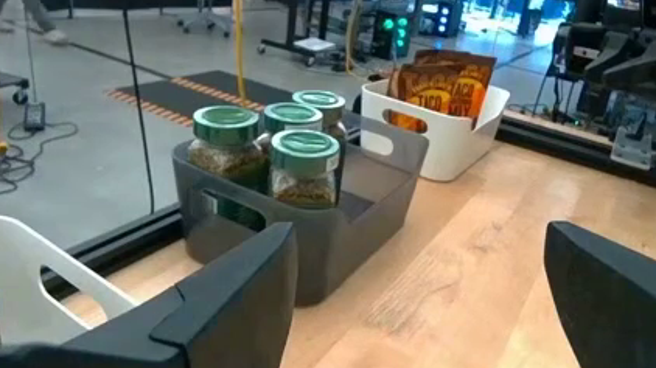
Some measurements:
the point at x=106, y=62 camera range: 3.79 meters
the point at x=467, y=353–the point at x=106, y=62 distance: 3.99 meters
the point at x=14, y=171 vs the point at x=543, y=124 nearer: the point at x=543, y=124
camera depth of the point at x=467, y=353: 0.33 meters
